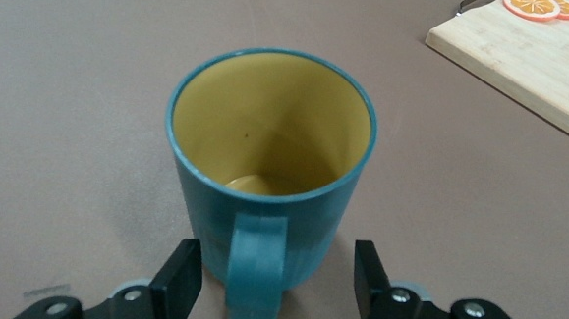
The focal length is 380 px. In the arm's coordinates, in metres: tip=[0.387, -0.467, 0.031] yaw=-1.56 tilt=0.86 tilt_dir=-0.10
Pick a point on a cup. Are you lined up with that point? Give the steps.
Cup: at (269, 133)
Spot straight below the gripper: (276, 270)
Offset right in the picture ≈ -0.006 m
Offset up in the picture ≈ 0.078 m
Picture right, in the arm's axes = (cos(yaw), sin(yaw)) = (cos(-1.56), sin(-1.56)) = (0.011, -1.000)
Picture up, in the arm's axes = (-sin(yaw), cos(yaw)) = (1.000, 0.011)
Move = offset right × picture right + offset up × picture up = -0.006 × (0.011, -1.000) + 0.078 × (1.000, 0.011) = (0.078, 0.007) m
New position = tip + move = (0.387, -0.467) + (0.078, 0.007) = (0.465, -0.460) m
Length of the move = √(0.078² + 0.007²) = 0.078 m
Lined up (within 0.02 m)? 0.078 ≥ 0.02, so no
